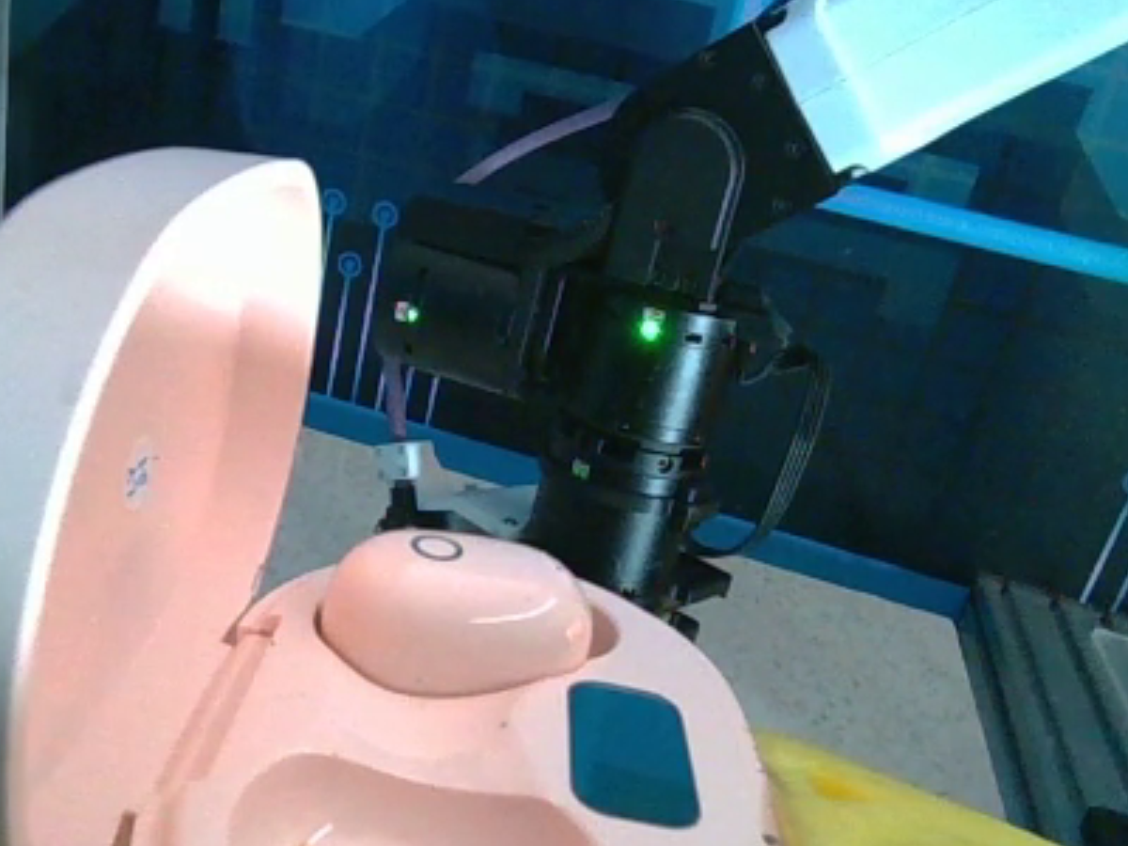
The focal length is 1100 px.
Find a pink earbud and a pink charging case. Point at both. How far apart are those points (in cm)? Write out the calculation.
Pink earbud: pixel (435, 613), depth ~ 8.1 cm
Pink charging case: pixel (430, 807), depth ~ 6.7 cm
Offset across the image ~ 0.9 cm
Depth offset = 8.1 - 6.7 = 1.4 cm
Distance = sqrt(offset across the image**2 + depth offset**2) = sqrt(0.9**2 + 1.4**2) = 1.7 cm
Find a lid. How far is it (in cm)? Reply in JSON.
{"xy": [21, 683], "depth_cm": 4.6}
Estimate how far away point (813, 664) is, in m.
0.56
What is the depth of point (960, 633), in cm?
62.2
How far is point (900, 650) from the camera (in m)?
0.59
